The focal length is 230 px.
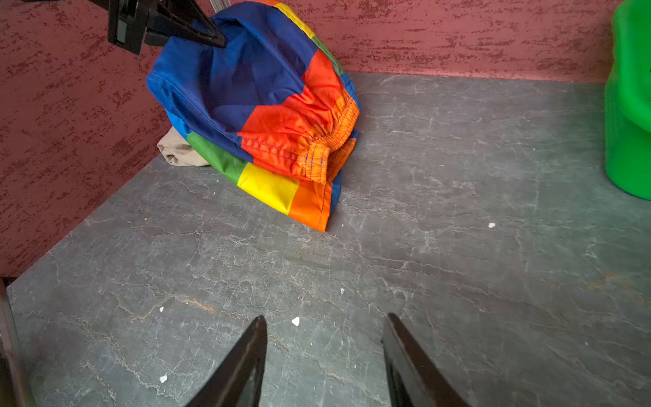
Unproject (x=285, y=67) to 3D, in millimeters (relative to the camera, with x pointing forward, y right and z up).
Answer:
(310, -49, 165)

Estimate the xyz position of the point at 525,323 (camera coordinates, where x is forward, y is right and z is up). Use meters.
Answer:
(0.202, 0.182, -0.104)

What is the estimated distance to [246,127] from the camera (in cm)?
27.6

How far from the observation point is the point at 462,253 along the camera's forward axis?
0.248 m

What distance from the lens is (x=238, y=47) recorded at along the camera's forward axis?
1.002 feet

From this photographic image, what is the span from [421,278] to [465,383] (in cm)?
8.5

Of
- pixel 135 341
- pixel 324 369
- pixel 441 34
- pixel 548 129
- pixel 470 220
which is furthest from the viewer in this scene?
pixel 441 34

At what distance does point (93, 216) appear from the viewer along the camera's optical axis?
18.43 inches

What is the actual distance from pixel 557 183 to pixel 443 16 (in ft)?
1.029

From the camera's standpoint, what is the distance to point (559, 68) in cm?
36.6

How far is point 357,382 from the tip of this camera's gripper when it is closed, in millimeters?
159

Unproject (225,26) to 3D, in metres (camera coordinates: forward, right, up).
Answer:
(0.310, -0.130, 0.217)

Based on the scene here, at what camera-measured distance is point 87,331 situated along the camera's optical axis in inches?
12.36

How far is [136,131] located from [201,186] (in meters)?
0.287

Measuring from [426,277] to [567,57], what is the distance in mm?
404

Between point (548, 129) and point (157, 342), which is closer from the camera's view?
point (157, 342)

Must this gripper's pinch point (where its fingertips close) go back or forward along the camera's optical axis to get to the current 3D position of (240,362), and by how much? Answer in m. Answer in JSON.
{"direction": "back", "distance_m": 0.026}

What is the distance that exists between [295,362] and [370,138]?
31.6cm

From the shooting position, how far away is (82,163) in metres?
0.490

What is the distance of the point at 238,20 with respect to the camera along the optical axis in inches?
11.97

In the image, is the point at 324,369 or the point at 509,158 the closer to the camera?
the point at 324,369

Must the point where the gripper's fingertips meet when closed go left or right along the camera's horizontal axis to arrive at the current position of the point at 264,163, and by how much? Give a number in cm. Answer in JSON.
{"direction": "left", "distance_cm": 6.7}

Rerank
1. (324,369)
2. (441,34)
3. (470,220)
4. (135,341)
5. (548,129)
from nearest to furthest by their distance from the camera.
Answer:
(324,369), (470,220), (135,341), (548,129), (441,34)

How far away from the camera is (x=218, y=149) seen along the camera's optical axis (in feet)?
0.922

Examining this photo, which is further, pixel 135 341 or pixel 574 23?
pixel 574 23

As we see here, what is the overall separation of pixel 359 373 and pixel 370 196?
0.193 m

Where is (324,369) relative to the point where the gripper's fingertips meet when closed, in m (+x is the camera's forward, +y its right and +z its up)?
(0.125, 0.004, -0.104)
